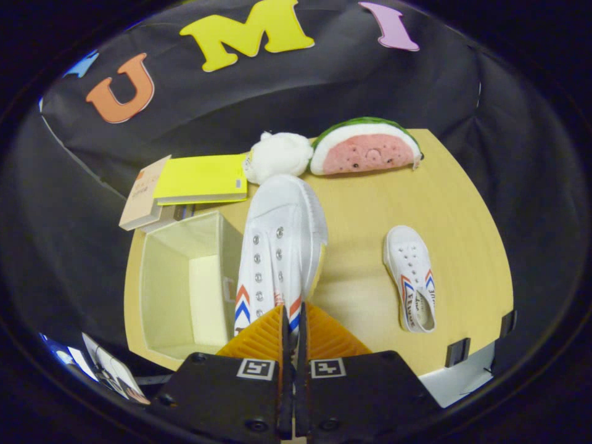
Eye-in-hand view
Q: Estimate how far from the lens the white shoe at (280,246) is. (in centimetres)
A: 14.9 centimetres.
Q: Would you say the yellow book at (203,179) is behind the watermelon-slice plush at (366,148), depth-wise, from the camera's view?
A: Yes.
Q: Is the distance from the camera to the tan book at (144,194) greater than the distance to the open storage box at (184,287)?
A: Yes.
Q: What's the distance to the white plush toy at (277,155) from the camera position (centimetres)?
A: 43.9 centimetres.
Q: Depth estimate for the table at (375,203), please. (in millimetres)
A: 428 millimetres.
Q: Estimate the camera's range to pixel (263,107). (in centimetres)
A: 52.1 centimetres.
